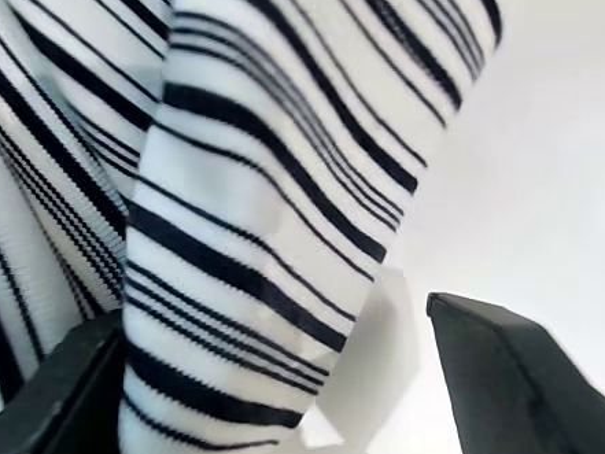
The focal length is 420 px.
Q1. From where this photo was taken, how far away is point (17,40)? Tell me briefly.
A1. Point (17,40) lies at roughly 8.8 cm from the camera.

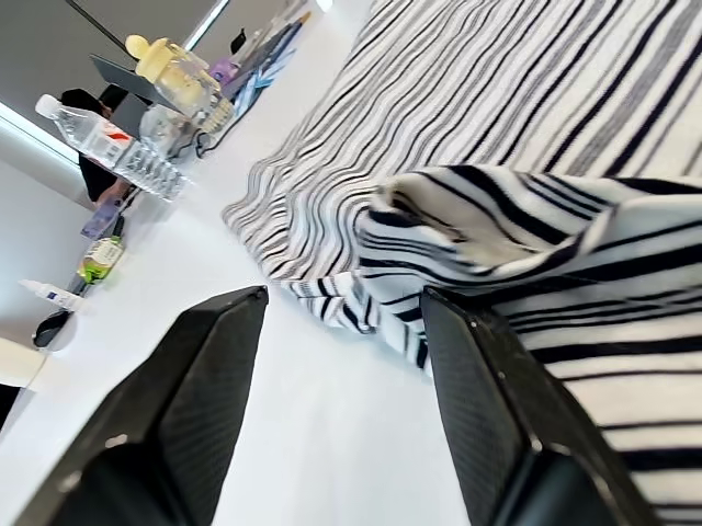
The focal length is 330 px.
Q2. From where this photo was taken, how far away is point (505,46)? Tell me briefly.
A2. Point (505,46) lies at roughly 16.8 cm from the camera.

